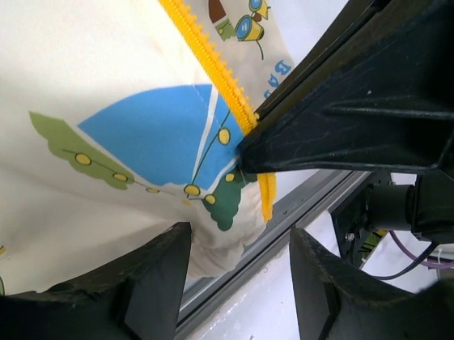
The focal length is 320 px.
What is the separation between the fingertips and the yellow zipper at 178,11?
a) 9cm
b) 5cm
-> a
